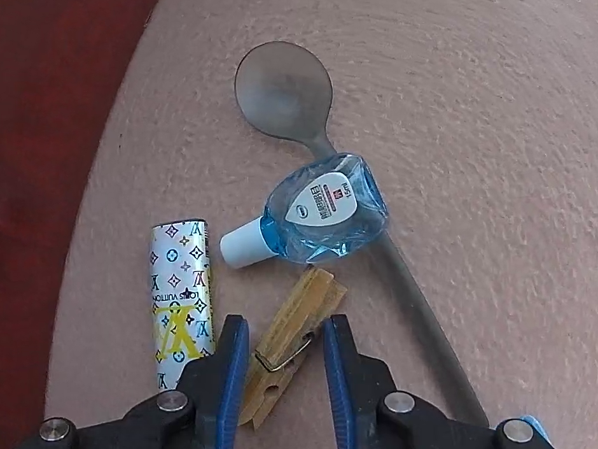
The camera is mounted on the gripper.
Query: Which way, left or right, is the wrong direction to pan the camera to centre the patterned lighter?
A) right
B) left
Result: A)
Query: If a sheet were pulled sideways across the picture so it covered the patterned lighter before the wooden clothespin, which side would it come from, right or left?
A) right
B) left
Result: B)
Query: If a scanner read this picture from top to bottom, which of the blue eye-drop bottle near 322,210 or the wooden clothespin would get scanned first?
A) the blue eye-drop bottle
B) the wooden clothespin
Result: A)
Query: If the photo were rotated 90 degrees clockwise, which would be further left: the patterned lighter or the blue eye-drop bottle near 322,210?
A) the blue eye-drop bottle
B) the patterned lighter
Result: B)
